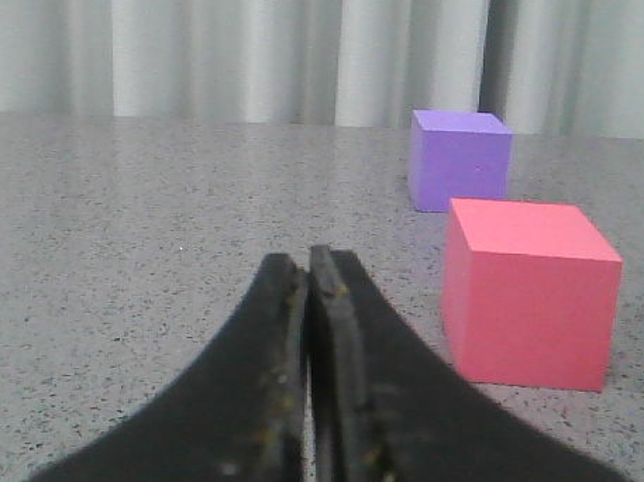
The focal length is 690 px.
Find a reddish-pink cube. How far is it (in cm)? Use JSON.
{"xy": [531, 269], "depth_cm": 28.1}
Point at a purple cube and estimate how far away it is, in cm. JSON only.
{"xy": [460, 150], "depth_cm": 47.5}
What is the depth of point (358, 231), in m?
0.45
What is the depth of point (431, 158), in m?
0.48
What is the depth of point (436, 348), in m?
0.32
